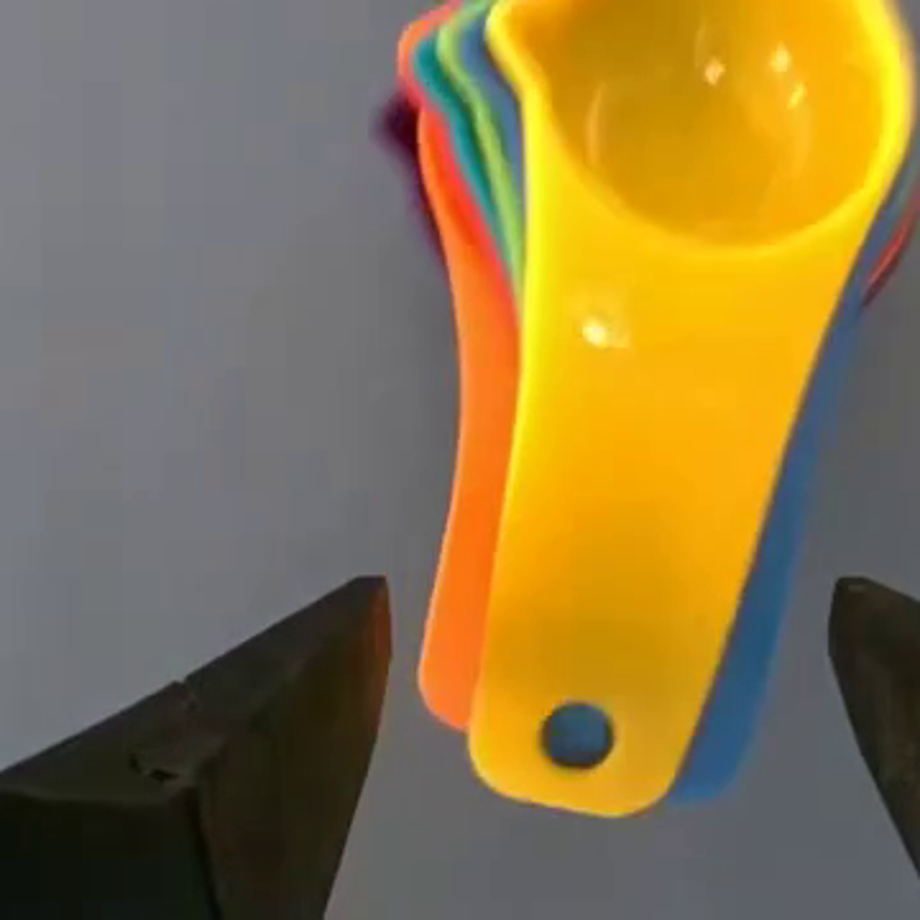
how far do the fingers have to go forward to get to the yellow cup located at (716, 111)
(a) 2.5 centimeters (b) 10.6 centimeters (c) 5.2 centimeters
(a) 2.5 centimeters

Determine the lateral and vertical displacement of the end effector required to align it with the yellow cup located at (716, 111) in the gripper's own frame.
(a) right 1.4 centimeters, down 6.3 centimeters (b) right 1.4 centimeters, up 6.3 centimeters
(b) right 1.4 centimeters, up 6.3 centimeters

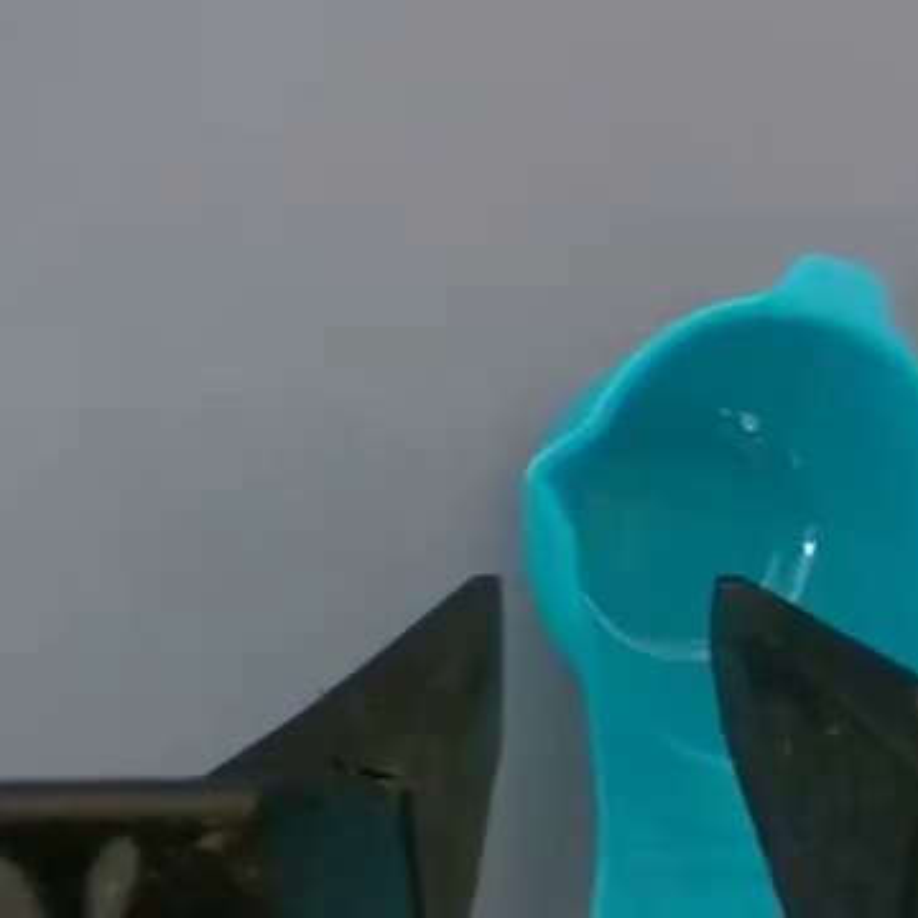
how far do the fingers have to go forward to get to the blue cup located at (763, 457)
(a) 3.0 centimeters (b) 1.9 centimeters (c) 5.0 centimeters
(c) 5.0 centimeters

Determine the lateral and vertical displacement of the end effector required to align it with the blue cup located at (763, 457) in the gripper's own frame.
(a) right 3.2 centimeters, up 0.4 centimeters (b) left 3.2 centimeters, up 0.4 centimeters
(a) right 3.2 centimeters, up 0.4 centimeters

